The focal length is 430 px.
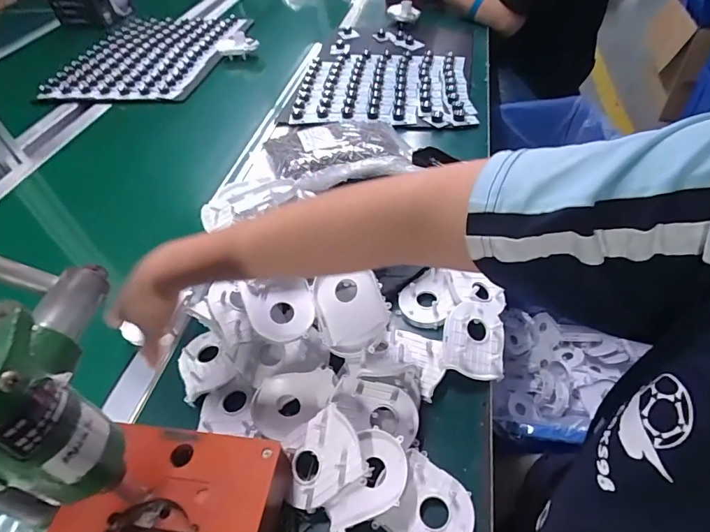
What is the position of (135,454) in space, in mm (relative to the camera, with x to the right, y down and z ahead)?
(-170, 147, 347)

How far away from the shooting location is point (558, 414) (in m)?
0.780

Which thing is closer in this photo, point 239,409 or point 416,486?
point 416,486

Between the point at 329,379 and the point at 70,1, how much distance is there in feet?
4.230

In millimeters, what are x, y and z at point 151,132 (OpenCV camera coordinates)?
(-416, -275, 911)

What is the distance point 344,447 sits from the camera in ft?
1.204

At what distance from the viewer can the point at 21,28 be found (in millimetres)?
1576

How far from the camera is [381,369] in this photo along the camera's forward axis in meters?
0.394

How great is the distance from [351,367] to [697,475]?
0.272 meters

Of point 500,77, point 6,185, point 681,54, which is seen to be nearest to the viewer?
point 6,185

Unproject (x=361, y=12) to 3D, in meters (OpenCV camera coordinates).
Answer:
(0.020, -0.666, 1.133)

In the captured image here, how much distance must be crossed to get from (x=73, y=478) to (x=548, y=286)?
0.951 ft

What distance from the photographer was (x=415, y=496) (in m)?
0.362

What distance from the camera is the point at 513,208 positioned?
0.253 metres

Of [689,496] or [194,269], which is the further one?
[194,269]

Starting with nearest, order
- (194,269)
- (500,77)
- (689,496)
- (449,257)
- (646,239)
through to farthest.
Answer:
(689,496) → (646,239) → (449,257) → (194,269) → (500,77)

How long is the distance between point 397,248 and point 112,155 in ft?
2.574

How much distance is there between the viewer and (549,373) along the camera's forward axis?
2.690ft

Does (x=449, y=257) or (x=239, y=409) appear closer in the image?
(x=449, y=257)

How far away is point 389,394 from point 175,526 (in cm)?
19.3

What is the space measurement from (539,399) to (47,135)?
106.6cm

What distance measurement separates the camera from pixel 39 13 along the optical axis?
155.4 cm

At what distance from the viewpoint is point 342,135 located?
688 mm
